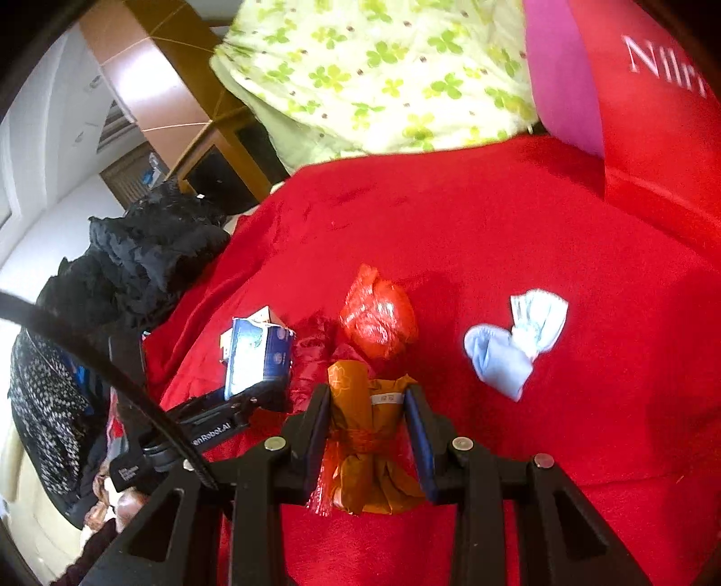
Find the real distance, not the image one, between the spot at pixel (485, 408) and the spot at pixel (190, 263). Round it. Tell me briefly.
Answer: About 68 cm apart.
Find the distance between the spot at pixel (572, 335) and the spot at pixel (256, 171). Round it. Tell me briefly.
Answer: About 103 cm, straight-line.
what is distance of the spot at pixel (444, 354) to the camera
Round it. Tell me briefly.
Answer: 21 cm or so.
Measure the spot at pixel (444, 354) to the spot at pixel (529, 106), straight line. Round it. Tell me briefly.
Answer: Estimated: 72 cm.
